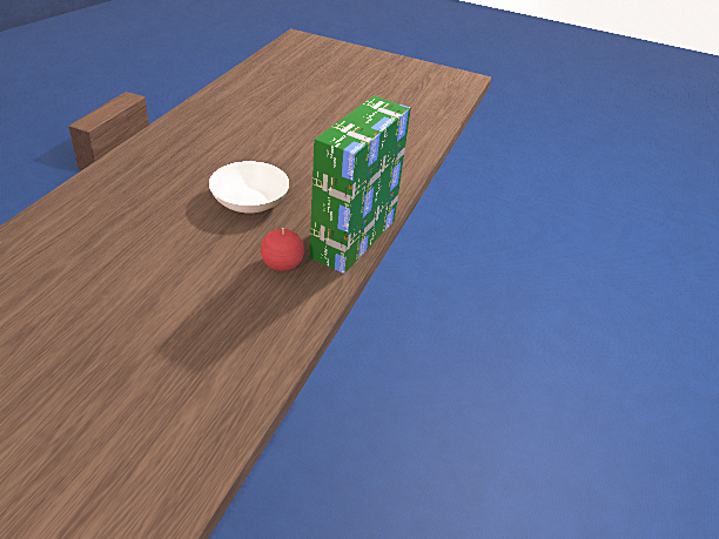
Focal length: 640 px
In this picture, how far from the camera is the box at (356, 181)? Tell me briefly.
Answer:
The depth is 82.4 cm.
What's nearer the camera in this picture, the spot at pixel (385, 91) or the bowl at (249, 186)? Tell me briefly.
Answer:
The bowl at (249, 186) is the nearer one.
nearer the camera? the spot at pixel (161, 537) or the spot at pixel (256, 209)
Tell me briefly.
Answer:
Should be the spot at pixel (161, 537).
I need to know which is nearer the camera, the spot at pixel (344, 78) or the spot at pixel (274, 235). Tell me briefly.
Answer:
The spot at pixel (274, 235) is closer to the camera.
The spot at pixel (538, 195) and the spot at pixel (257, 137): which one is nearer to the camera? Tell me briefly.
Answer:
It's the spot at pixel (257, 137).
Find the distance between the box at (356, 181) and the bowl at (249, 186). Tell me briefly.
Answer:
That's roughly 28.9 cm.
